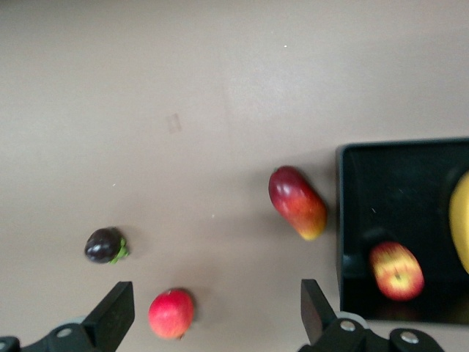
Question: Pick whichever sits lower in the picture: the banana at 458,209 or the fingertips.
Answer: In the picture, the fingertips appear lower than the banana at 458,209.

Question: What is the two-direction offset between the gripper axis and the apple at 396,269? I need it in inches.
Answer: In the gripper frame, pointing the fingers straight at the apple at 396,269 calls for a shift of 9 in to the right and 3 in down.

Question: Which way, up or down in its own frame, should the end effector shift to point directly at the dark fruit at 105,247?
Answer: To aim directly at the dark fruit at 105,247, the end effector must shift, in its own frame, down.

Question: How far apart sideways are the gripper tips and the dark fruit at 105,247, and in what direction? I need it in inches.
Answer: From here, 9 in to the left.

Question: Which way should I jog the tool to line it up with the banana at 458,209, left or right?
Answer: Pretty sure it's right.

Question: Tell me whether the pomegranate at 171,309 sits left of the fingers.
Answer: Yes

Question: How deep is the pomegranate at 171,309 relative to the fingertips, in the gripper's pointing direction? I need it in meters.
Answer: 0.30 m along the approach axis.

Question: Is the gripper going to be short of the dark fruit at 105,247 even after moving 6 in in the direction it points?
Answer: Yes

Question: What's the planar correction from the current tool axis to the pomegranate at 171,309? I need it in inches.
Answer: It's 4 in to the left and 7 in down.

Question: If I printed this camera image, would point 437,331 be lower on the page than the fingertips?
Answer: Yes.

